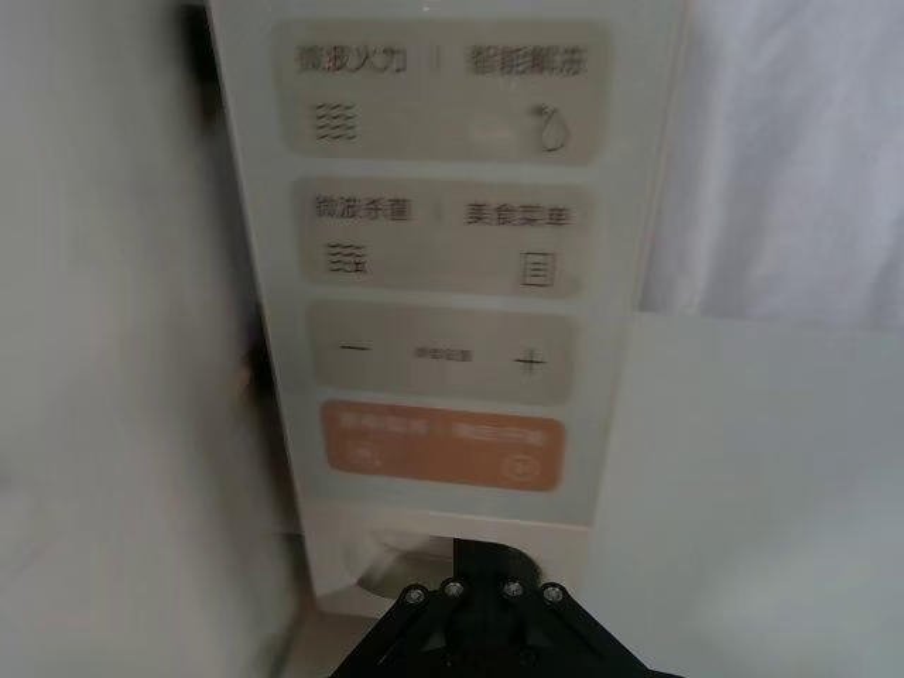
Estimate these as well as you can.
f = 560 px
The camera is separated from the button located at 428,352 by 122 millimeters.
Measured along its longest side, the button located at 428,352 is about 58 millimeters.
